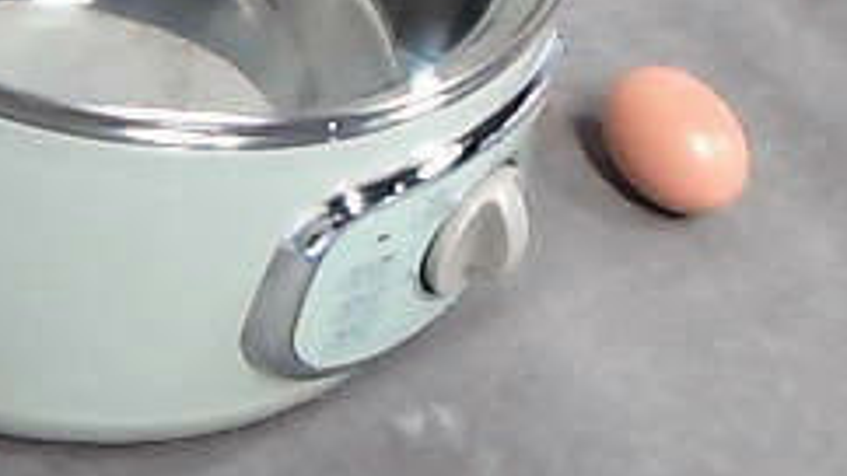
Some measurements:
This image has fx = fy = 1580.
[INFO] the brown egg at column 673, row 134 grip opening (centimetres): 5.9
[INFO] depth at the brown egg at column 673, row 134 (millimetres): 549
